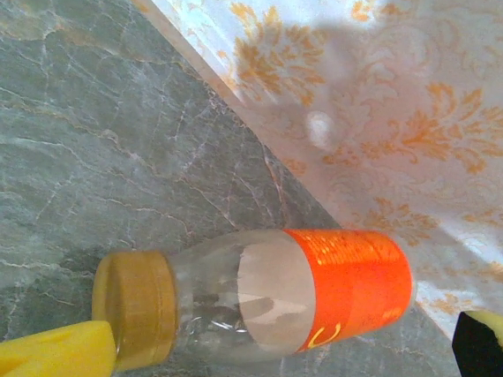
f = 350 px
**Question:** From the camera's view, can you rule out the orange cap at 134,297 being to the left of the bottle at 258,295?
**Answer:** No

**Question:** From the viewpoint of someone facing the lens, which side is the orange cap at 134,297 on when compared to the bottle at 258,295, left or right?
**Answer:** Right

